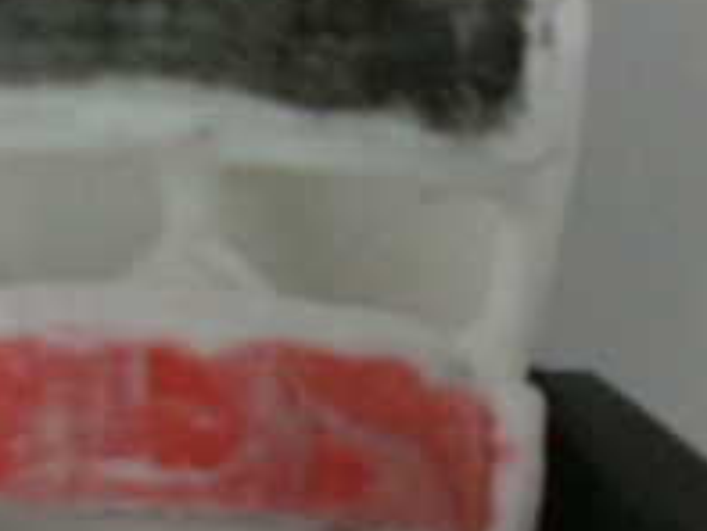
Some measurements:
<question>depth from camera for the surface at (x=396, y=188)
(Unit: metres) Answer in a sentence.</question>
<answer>The range from the camera to the surface at (x=396, y=188) is 0.092 metres.</answer>
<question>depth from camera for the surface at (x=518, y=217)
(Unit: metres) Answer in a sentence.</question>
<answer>The range from the camera to the surface at (x=518, y=217) is 0.138 metres.</answer>
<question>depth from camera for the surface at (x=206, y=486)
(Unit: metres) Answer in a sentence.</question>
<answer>The range from the camera to the surface at (x=206, y=486) is 0.080 metres.</answer>
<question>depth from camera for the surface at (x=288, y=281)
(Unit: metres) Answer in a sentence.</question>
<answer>The range from the camera to the surface at (x=288, y=281) is 0.092 metres.</answer>
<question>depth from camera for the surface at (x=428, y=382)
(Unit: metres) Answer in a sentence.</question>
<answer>The range from the camera to the surface at (x=428, y=382) is 0.087 metres.</answer>
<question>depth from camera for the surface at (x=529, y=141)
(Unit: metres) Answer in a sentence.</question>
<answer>The range from the camera to the surface at (x=529, y=141) is 0.093 metres.</answer>
